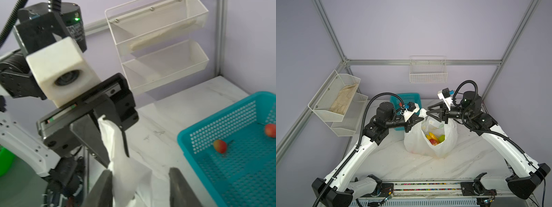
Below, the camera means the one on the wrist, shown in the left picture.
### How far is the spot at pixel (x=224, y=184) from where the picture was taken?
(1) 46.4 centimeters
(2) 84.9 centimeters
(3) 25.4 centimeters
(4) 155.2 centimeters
1

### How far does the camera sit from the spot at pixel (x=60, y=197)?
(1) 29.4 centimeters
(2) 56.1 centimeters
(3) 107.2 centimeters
2

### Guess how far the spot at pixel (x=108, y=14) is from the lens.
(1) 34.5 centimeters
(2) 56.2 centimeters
2

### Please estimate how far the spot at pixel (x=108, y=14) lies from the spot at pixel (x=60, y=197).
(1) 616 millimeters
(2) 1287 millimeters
1

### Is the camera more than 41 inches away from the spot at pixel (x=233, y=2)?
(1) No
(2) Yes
1

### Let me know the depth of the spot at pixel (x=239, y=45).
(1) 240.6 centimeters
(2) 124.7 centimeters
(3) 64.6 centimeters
3

